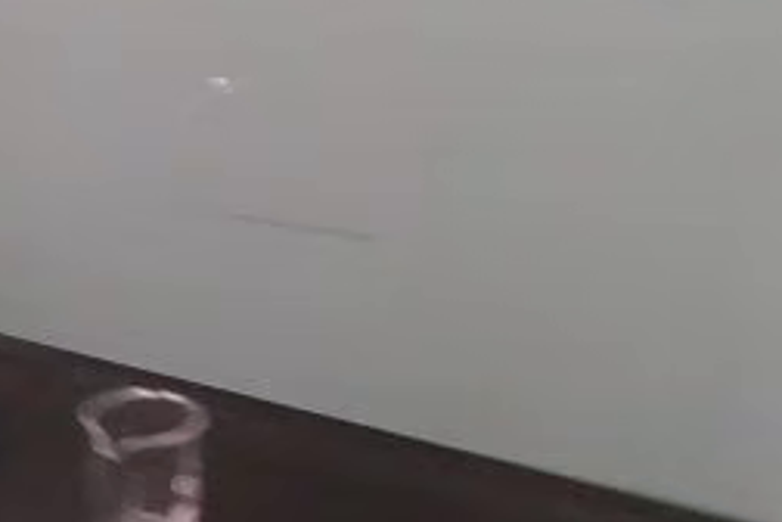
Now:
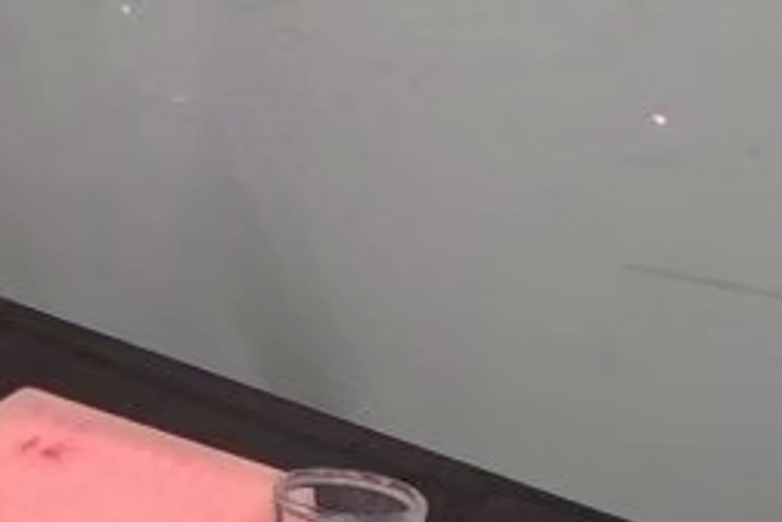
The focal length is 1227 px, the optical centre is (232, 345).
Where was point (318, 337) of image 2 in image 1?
out of view
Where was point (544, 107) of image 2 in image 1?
[125, 70]
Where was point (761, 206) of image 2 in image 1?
[303, 153]
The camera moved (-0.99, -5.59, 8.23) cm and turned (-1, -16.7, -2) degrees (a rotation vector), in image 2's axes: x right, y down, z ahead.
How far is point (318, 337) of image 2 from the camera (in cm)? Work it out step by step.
In image 1: out of view, so can't triangulate
Estimated depth ≈ 90.4 cm
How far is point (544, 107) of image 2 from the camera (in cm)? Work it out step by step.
In image 1: (125, 70)
Lens distortion: small
Corrected for the turn = (125, 70) rotated by (1, 16.7, 2) degrees = (497, 45)
Parallax in y = 45 − 107 = -62 px
Pixels from centre = 45 − 345 = -300 px
Depth = (focal length × move down − pixels from centre × move ahead) / parallax = (1227 × (-5.59) − (-300) × 8.23) / (-62) = (-6858.93 − (-2469)) / (-62) = -4389.93 / (-62) = 70.8 cm
